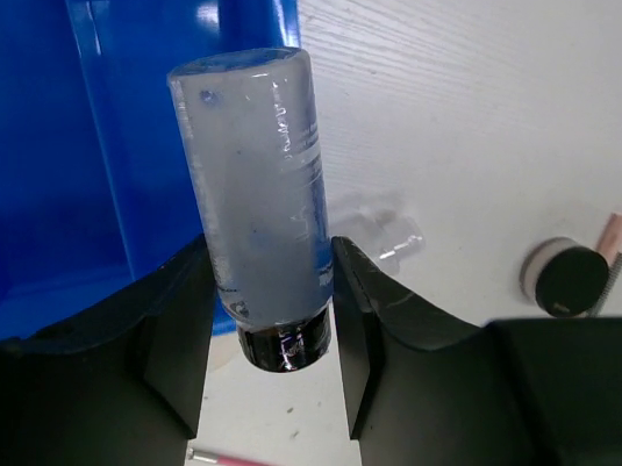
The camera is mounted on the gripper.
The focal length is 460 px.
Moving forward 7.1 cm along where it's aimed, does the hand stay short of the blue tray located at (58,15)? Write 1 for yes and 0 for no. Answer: 1
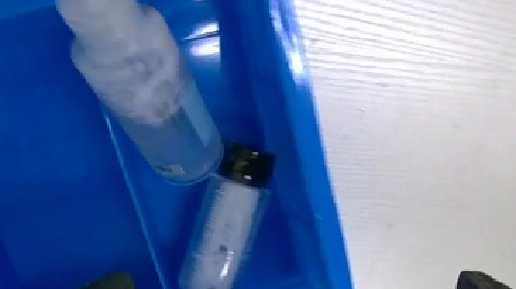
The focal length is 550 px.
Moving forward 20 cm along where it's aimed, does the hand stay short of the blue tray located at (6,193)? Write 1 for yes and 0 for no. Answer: 0
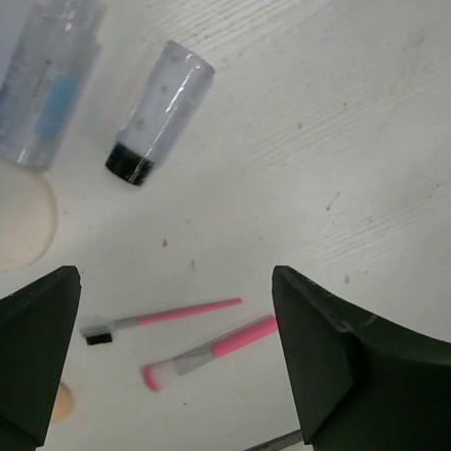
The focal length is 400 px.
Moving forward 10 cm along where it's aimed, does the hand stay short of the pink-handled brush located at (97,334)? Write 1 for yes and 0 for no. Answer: 0
